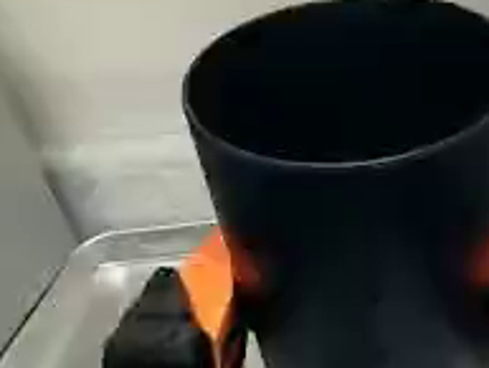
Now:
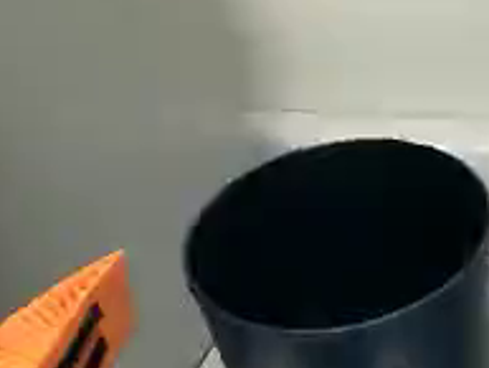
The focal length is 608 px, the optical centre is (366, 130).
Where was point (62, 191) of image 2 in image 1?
out of view
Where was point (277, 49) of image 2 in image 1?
[60, 98]
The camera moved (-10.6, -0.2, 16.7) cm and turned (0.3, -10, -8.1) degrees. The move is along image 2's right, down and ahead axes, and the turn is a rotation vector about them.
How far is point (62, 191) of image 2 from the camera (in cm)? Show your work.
Match in image 1: out of view, so can't triangulate
Depth by eye ≈ 22.5 cm
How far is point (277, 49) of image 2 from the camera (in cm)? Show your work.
Match in image 1: (60, 98)
Lens distortion: small
Corrected for the turn = (60, 98) rotated by (-0.3, 10, 8.1) degrees = (190, 70)
Parallax in x = 190 - 277 = -87 px
Pixels from centre = 190 - 366 = -176 px
Depth = (focal length × move right - pixels from centre × move ahead) / parallax = (608 × (-10.6) - (-176) × 16.7) / (-87) = (-6444.8 - (-2939.2)) / (-87) = -3505.6 / (-87) = 40.3 cm
